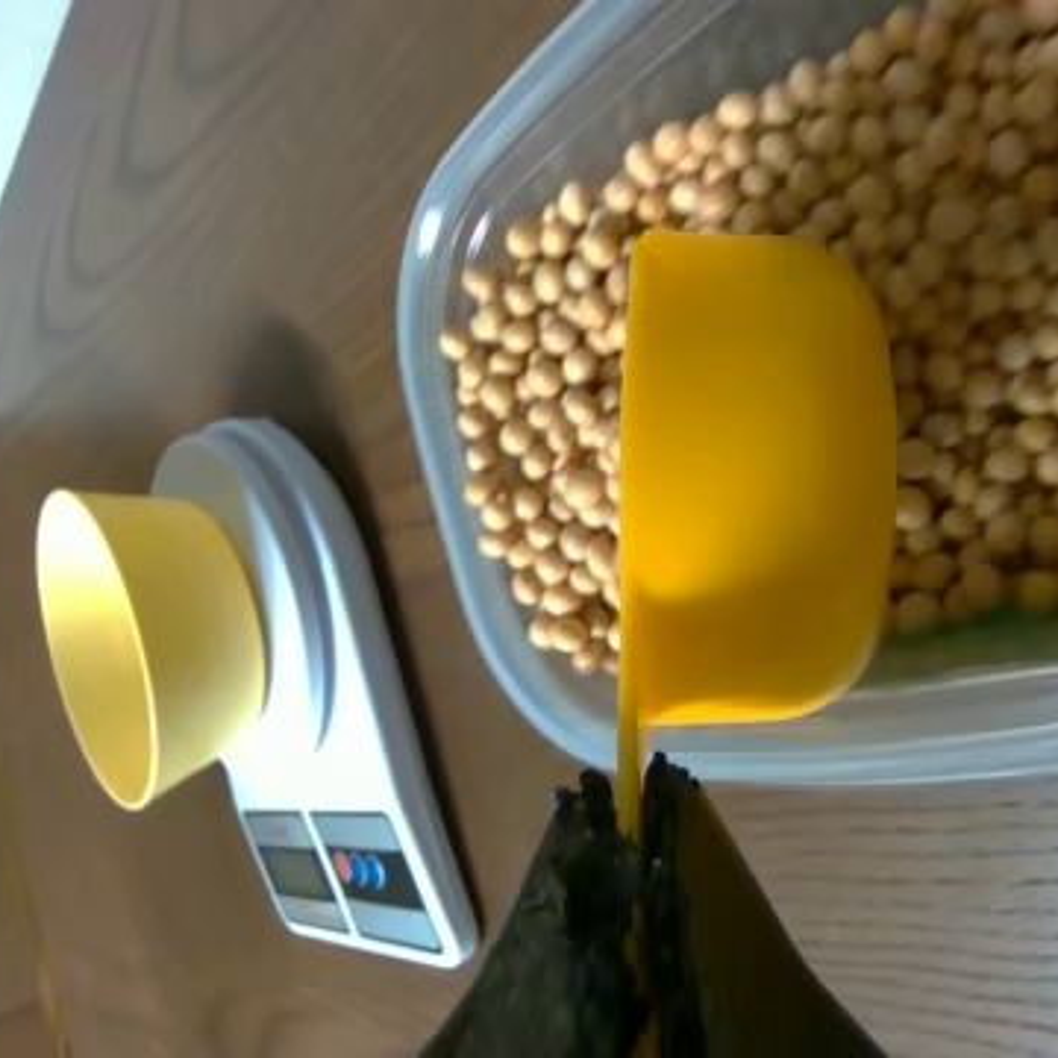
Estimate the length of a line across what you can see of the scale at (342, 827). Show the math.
True size ~ 21.8 cm
Opposite edges: (222, 421), (381, 953)
Size in the image = sqrt((381 - 222)**2 + (953 - 421)**2) = 555 px
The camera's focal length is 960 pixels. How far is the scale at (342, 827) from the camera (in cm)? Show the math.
Distance = focal length * true size / size in the image = 960 * 21.8 / 555 = 37.7 cm
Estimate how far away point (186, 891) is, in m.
0.591
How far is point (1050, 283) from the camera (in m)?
0.129
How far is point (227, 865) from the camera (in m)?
0.530
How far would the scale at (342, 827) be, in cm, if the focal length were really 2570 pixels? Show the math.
Distance = focal length * true size / size in the image = 2570 * 21.8 / 555 = 100.9 cm
